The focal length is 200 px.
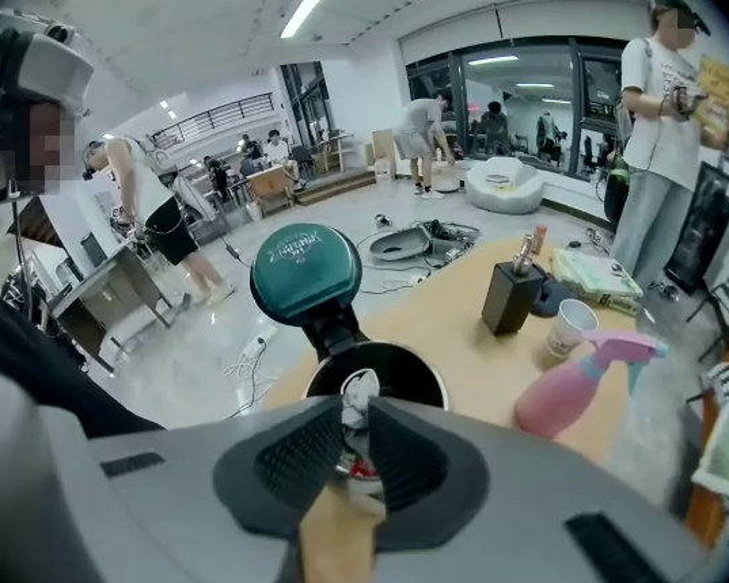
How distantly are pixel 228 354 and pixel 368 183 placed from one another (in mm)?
3879

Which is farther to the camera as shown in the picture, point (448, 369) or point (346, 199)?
point (346, 199)

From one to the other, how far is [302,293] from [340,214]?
8.691ft

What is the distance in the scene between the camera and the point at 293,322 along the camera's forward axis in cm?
14.5

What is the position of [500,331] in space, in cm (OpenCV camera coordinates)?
(25.5, 7.3, 34.1)

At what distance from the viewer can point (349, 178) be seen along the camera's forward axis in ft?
12.03

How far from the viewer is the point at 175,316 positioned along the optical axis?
1.45 metres

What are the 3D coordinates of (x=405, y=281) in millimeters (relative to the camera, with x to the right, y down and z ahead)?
(261, -66, 1298)

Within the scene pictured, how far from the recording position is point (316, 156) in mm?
4501

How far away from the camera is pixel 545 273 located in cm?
39.3

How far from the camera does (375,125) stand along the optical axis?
3.42 metres

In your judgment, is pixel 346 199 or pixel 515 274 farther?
pixel 346 199

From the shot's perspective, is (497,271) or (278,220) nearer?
(497,271)

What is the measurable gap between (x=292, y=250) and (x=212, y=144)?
6.75 meters

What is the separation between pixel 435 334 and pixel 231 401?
97.1cm

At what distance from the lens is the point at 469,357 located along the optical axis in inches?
13.22

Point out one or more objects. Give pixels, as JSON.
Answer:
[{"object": "single tea bag", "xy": [354, 414]}]

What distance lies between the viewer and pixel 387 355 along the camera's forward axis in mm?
146
